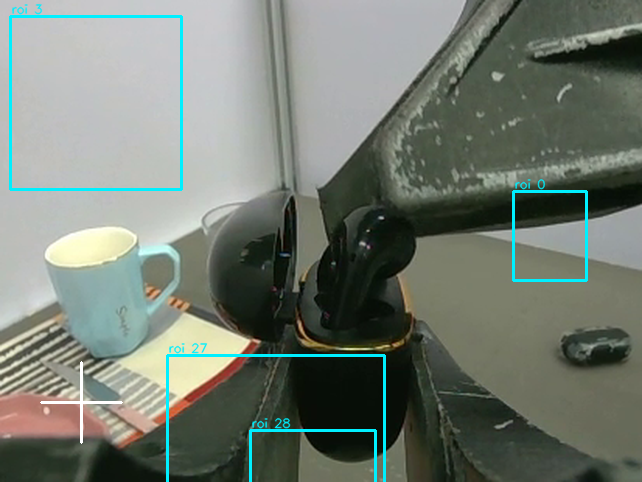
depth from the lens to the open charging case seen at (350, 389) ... 11.7 cm
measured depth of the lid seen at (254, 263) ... 10.8 cm
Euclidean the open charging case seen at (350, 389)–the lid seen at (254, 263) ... 3.1 cm
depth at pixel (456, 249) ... 78.2 cm
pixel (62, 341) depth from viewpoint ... 62.8 cm
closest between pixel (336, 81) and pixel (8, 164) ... pixel (8, 164)
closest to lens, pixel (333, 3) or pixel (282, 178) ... pixel (333, 3)
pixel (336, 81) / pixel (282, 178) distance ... 20.3 cm
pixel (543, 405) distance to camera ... 50.9 cm
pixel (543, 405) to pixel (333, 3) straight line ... 64.3 cm
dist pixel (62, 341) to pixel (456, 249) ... 47.4 cm
